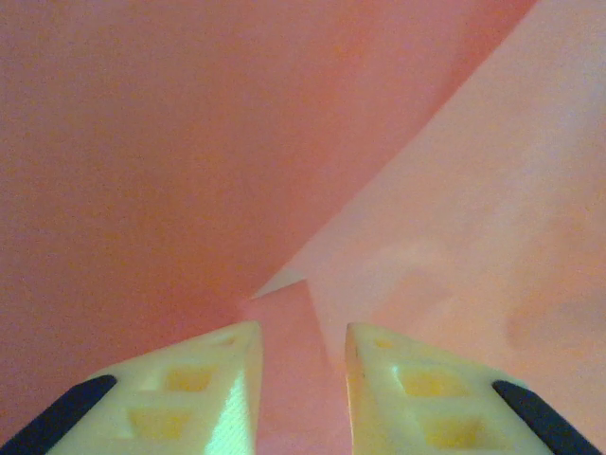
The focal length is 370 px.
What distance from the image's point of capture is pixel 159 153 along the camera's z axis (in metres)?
0.098

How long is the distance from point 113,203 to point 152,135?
20mm

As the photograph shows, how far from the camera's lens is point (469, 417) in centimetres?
5.8

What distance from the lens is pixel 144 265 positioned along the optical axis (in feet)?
0.345

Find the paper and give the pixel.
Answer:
[284, 313]

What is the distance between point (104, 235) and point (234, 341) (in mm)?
46

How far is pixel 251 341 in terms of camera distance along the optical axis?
0.265ft

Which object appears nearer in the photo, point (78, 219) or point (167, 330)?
point (78, 219)

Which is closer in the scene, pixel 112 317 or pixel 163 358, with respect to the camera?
pixel 163 358

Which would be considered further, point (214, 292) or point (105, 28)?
point (214, 292)

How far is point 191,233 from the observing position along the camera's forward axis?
11.1 cm

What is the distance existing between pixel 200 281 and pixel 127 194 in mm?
36

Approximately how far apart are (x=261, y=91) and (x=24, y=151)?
63 mm

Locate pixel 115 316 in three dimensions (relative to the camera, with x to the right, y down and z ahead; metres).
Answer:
(-0.053, 0.026, 0.104)

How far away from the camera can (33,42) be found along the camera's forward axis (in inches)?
3.01

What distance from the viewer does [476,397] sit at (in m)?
0.060

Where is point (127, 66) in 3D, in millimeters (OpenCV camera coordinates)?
(-42, -38, 88)

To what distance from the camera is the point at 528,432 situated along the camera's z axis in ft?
0.169
